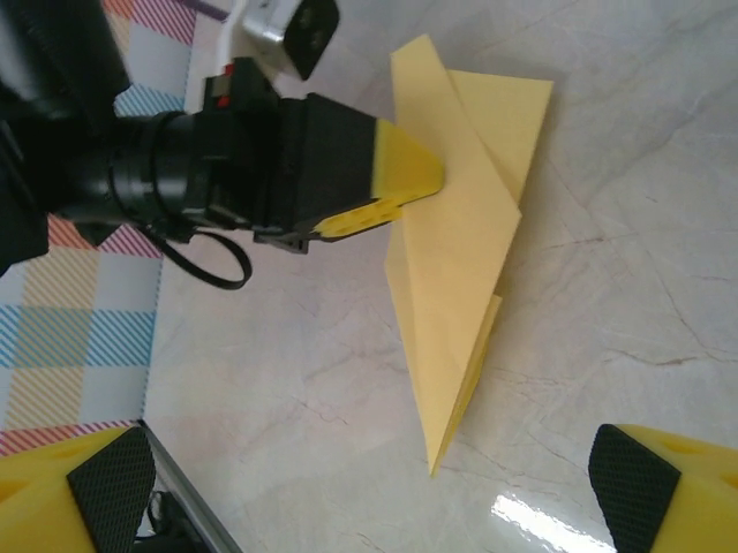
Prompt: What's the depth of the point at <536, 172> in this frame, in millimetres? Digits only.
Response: 210

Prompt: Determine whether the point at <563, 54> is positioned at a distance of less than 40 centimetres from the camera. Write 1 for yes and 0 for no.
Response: 1

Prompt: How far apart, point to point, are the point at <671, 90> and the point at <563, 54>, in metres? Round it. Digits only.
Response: 0.05

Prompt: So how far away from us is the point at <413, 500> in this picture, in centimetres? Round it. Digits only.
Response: 25

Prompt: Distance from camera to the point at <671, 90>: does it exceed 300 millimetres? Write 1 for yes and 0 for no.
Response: 0

